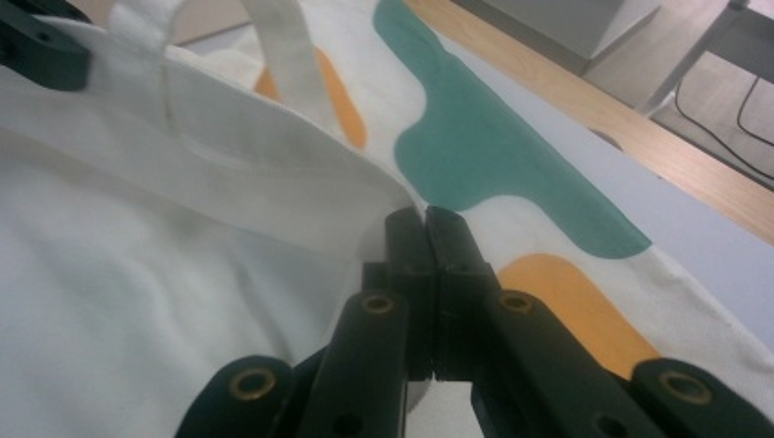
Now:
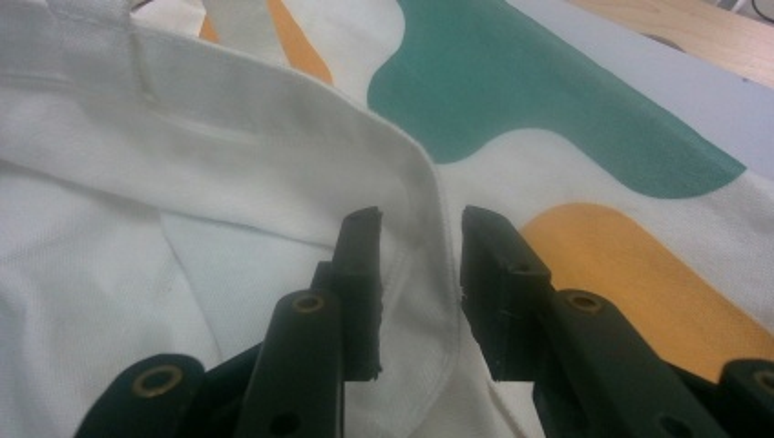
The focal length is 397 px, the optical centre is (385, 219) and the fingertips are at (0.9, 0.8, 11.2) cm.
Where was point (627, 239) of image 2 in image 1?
[575, 284]
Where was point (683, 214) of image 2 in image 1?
[612, 270]
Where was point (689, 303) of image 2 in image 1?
[612, 332]
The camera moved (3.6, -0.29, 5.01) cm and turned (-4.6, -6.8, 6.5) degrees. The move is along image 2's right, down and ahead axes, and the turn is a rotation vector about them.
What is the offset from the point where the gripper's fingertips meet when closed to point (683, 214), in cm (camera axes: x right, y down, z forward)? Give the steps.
Same point in image 1: (612, 270)
Lens distortion: small
With the camera's turn undone = (612, 270) rotated by (4.6, 6.8, -6.5) degrees = (681, 210)
Parallax in y = 210 - 214 = -4 px, too small to triangulate
Depth ~ 17.2 cm
Right of the camera ~ 13.1 cm
Down from the camera ~ -0.2 cm
Offset = (right, down, depth) - fingertips = (13.1, -0.2, 17.2) - (0.9, 0.8, 11.2) = (12.2, -1.0, 6.0) cm
Would closing now pinch that exact spot? no
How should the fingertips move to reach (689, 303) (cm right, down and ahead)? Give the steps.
Same point in image 1: (612, 332)
Lens distortion: small
With the camera's turn undone = (612, 332) rotated by (4.6, 6.8, -6.5) degrees = (685, 275)
Parallax in y = 275 - 303 = -28 px
Pixels from centre = 275 - 219 = 56 px
Depth = (focal length * move down - pixels from centre * move ahead) / parallax = (397 * (-0.29) - 56 * 5.01) / (-28) = (-115.13 - 280.56) / (-28) = -395.69 / (-28) = 14.1 cm
Right of the camera = (x - centre x) * depth / focal length = (689 - 385) * 14.1 / 397 = 10.8 cm
Down from the camera = (y - centre y) * depth / focal length = (303 - 219) * 14.1 / 397 = 3.0 cm
Offset = (right, down, depth) - fingertips = (10.8, 3.0, 14.1) - (0.9, 0.8, 11.2) = (9.9, 2.2, 2.9) cm
Would closing now pinch that exact spot? no
